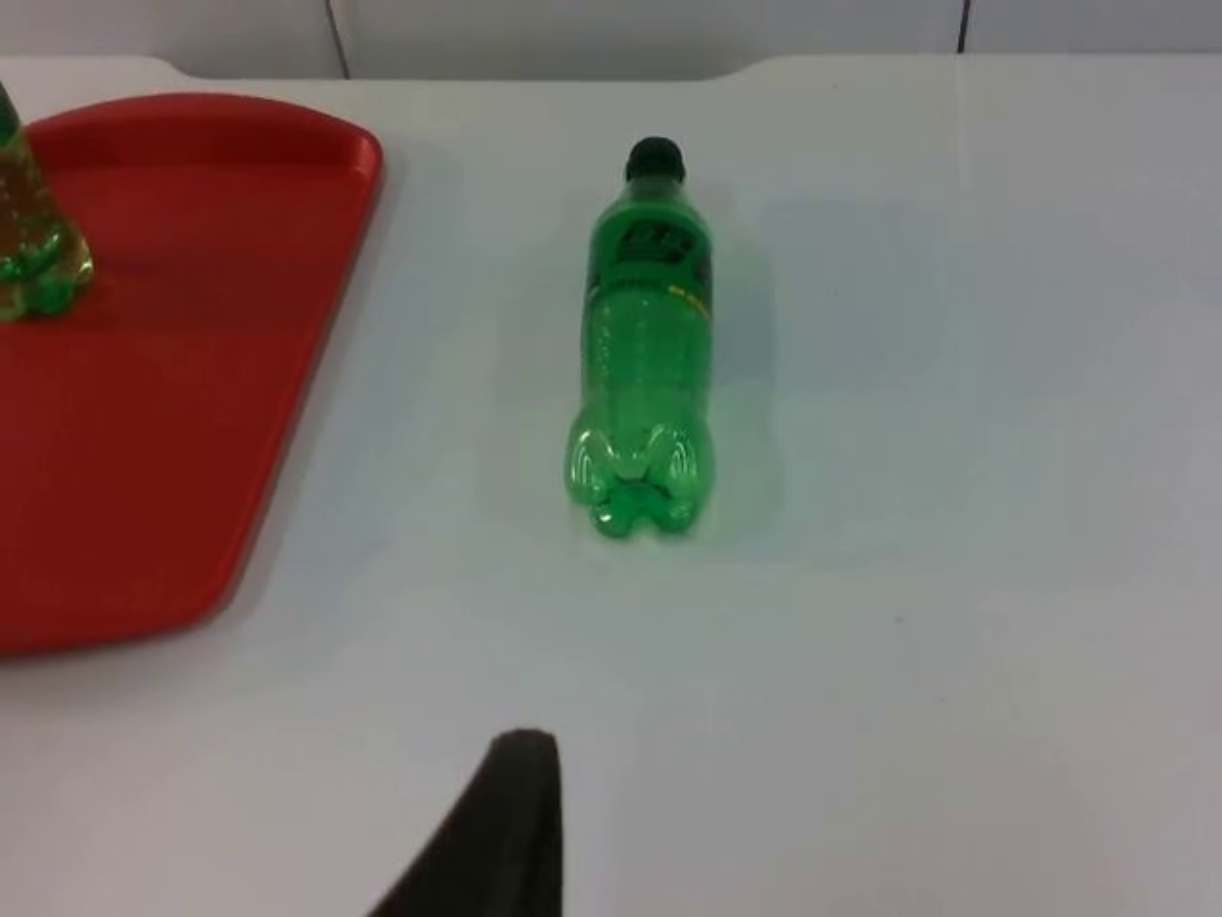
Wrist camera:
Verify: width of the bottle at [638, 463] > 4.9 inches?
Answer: No.
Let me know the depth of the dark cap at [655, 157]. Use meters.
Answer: Approx. 0.594 meters.
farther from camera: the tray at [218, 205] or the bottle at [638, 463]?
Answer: The tray.
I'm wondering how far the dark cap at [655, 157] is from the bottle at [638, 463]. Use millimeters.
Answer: Approx. 211 millimeters.
